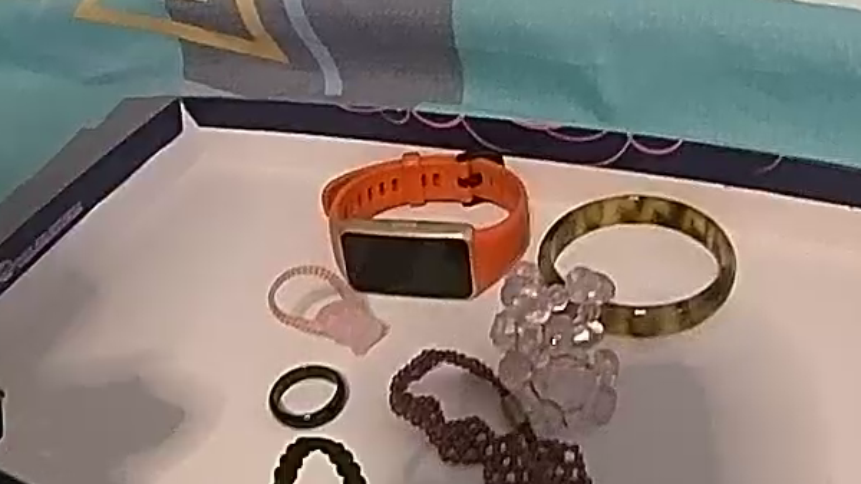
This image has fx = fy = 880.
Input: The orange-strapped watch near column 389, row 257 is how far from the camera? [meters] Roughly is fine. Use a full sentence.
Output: The orange-strapped watch near column 389, row 257 lies at roughly 0.27 m from the camera.
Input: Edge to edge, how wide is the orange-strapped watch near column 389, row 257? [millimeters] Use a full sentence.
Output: A gripper closing on the orange-strapped watch near column 389, row 257 needs an opening of about 61 mm.
